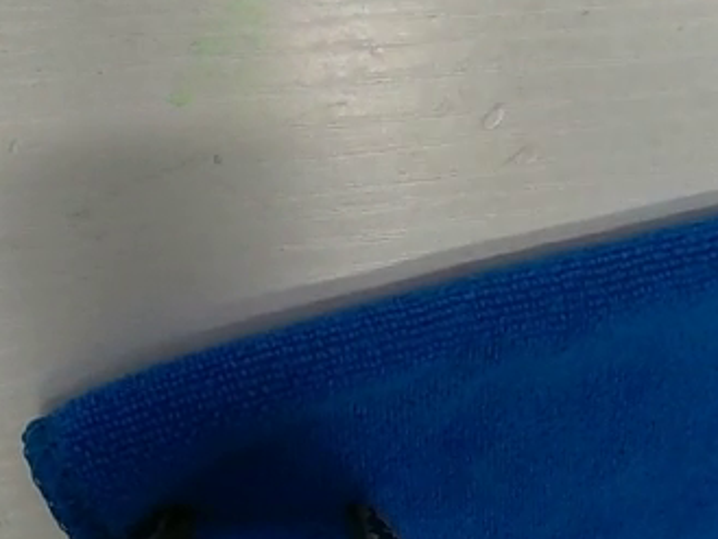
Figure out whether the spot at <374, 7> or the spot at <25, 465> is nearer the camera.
spot at <374, 7>
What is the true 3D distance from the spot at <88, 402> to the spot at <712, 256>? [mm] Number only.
101
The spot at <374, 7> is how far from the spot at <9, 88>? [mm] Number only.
45
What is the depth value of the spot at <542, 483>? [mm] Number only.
160
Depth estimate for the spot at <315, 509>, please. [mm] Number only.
147
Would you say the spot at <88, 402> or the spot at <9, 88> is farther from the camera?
spot at <88, 402>
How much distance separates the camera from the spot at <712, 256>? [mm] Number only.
141
